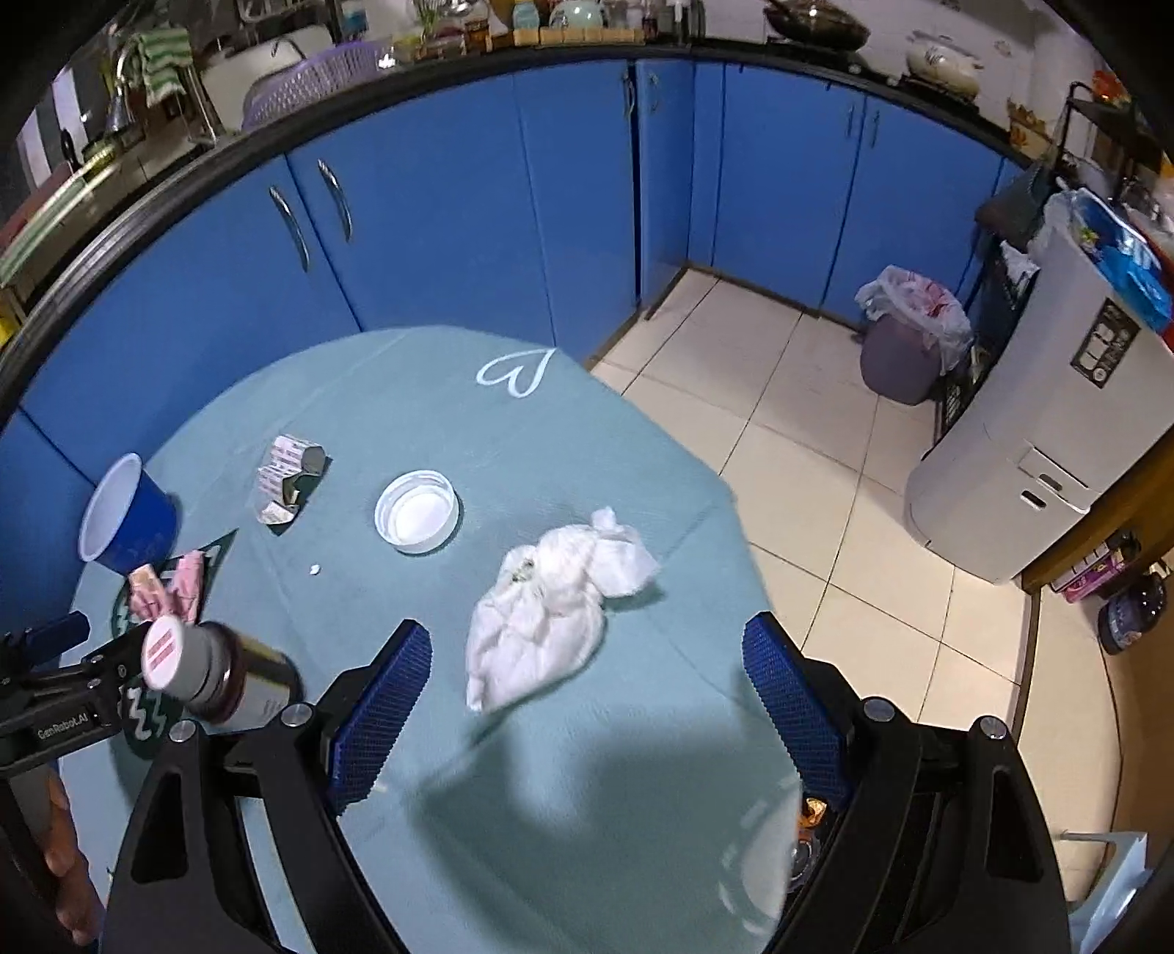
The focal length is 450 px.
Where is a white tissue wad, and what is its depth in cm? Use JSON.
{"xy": [536, 627], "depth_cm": 15.4}
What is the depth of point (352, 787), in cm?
6.3
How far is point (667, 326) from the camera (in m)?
1.209
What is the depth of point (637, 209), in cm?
92.0
